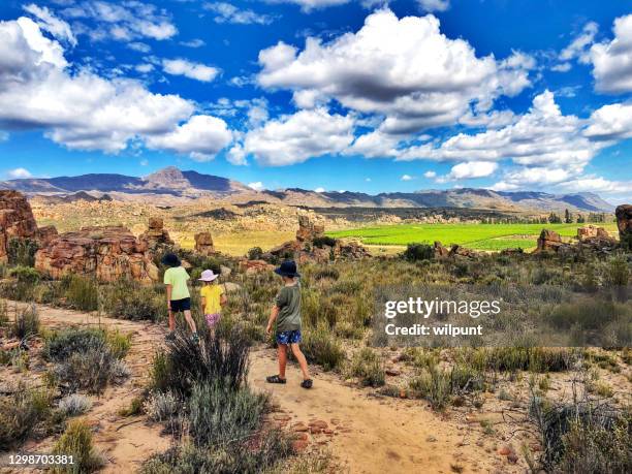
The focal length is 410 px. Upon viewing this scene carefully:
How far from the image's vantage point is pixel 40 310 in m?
11.9

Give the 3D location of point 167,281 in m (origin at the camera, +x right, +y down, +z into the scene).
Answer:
(-3.19, 0.96, 8.80)

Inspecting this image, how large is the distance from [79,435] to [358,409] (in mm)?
3467

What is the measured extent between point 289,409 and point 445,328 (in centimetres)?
562

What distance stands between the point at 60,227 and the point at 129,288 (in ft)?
218

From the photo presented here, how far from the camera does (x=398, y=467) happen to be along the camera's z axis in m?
4.43

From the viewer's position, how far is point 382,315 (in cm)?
1132

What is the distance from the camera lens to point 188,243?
53281mm

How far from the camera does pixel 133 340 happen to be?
29.5 feet

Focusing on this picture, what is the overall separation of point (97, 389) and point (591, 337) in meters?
9.62

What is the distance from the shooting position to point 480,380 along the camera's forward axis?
21.2 feet

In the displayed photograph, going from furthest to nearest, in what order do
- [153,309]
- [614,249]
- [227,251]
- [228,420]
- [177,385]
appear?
[227,251] > [614,249] > [153,309] > [177,385] > [228,420]

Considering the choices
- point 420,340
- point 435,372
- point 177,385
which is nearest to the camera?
point 177,385

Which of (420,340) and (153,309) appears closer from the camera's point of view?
(420,340)

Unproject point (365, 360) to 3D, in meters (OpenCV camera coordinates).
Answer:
(0.92, 2.32, 7.66)

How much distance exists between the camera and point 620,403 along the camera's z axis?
18.7 ft

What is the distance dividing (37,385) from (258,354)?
385 cm

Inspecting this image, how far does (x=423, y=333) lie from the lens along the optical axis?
993 cm

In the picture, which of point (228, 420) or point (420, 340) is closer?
point (228, 420)

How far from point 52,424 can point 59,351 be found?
275 cm

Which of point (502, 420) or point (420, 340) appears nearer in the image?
point (502, 420)

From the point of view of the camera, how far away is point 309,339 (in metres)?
8.48

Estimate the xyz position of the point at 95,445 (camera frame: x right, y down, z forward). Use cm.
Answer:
(-240, 227, 445)
